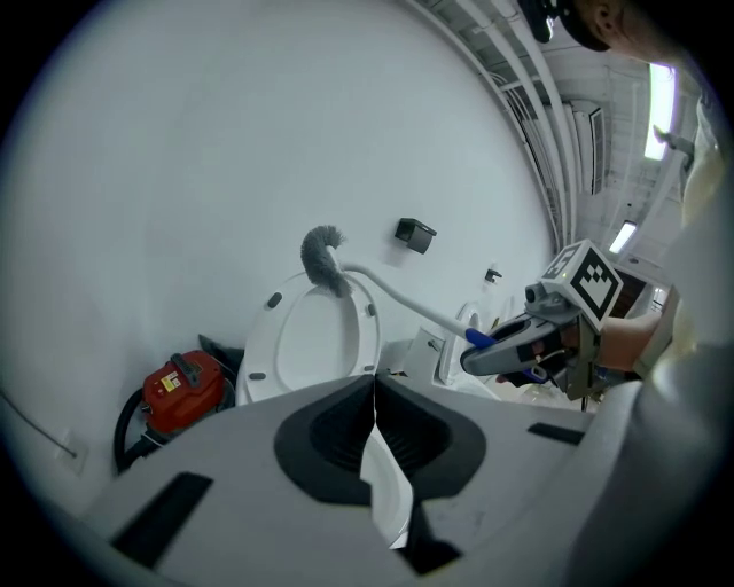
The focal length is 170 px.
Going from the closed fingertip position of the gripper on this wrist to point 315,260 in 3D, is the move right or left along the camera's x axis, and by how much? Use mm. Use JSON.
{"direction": "left", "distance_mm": 82}

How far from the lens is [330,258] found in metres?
0.239

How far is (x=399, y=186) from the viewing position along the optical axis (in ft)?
2.493

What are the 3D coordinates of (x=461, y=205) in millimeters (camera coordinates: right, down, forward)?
(606, -568, 1003)

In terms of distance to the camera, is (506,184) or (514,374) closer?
(514,374)

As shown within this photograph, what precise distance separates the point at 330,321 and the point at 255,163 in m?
0.615

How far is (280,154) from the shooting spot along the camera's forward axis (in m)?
0.489

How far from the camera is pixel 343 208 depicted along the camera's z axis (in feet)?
2.240

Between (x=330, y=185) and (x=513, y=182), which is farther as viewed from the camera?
(x=513, y=182)

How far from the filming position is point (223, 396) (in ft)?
1.332

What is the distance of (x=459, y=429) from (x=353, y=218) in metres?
0.773

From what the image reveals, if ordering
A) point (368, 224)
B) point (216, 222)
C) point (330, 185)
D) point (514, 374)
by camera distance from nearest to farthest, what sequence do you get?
point (514, 374)
point (216, 222)
point (330, 185)
point (368, 224)

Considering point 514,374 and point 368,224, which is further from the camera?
point 368,224

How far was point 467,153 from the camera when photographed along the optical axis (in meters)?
0.865

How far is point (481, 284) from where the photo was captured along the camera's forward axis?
1442 millimetres

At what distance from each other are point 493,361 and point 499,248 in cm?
177.4

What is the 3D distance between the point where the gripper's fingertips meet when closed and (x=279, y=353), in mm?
362

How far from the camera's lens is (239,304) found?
0.605 m

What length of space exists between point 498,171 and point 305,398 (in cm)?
184.5

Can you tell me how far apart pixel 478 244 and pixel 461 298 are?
462 millimetres

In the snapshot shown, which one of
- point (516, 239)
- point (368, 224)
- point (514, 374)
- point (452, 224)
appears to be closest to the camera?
point (514, 374)

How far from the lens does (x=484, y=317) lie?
5.544ft

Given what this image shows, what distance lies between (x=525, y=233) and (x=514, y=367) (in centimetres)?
263.1

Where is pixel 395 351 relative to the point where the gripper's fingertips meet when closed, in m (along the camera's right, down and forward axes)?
(0.163, 0.359, 1.029)

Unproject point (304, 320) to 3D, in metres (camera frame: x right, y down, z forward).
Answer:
(-0.168, 0.075, 0.424)

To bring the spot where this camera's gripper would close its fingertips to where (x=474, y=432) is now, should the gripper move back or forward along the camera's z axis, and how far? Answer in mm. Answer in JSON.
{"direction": "back", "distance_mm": 63}

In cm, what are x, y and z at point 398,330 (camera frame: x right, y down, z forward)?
(18.4, 25.7, 109.7)
